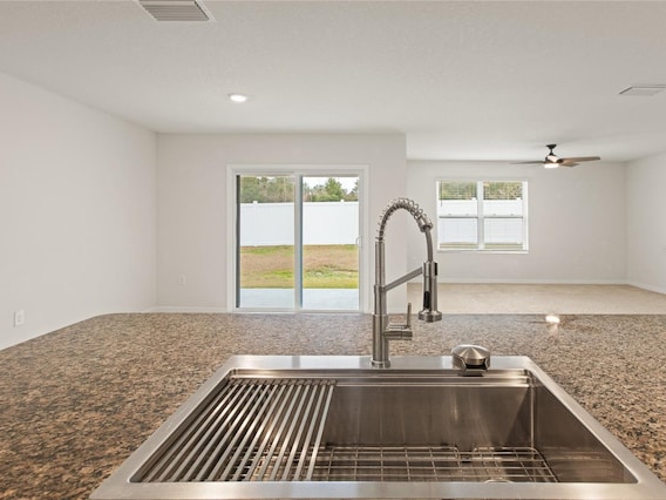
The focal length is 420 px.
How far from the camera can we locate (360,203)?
217 inches

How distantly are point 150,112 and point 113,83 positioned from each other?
35.5 inches

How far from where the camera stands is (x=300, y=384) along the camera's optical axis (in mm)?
974

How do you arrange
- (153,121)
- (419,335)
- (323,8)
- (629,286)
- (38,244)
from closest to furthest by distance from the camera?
1. (419,335)
2. (323,8)
3. (38,244)
4. (153,121)
5. (629,286)

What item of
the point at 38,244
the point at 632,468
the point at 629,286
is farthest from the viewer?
the point at 629,286

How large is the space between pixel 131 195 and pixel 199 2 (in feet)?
11.3

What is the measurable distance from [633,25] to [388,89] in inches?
70.2

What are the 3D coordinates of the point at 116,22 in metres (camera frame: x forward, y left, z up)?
(2.50, 1.30, 1.36)

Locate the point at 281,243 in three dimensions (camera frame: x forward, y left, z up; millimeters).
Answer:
(5565, 679, 86)

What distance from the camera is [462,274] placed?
851cm

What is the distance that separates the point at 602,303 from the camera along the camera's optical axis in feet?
20.9

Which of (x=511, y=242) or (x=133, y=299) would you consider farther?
(x=511, y=242)

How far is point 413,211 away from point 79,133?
4.44 meters

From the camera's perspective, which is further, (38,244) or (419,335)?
(38,244)

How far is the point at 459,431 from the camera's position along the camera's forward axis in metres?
0.97

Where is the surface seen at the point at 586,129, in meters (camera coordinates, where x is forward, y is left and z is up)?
(5.34, -3.23, 1.53)

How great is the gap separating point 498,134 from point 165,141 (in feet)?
14.7

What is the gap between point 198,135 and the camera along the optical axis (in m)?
5.58

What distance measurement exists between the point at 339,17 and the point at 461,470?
7.88 ft

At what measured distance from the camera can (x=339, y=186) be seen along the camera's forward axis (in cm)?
558

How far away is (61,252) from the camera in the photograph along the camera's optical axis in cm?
401

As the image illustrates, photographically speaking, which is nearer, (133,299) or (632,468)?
(632,468)

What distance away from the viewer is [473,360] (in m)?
0.97
